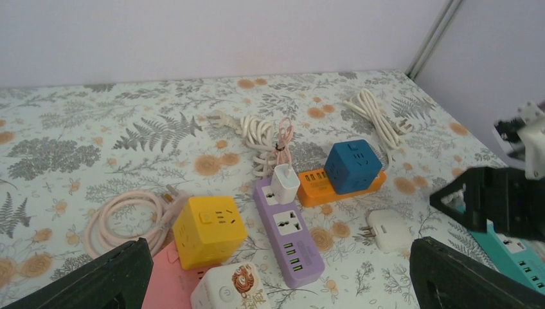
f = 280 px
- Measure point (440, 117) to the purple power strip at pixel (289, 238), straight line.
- 0.559 metres
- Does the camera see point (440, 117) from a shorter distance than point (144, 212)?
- Nope
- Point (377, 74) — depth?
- 0.803 metres
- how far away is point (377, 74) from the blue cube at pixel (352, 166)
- 0.505 metres
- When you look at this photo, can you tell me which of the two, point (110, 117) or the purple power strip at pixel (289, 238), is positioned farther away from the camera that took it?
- Point (110, 117)
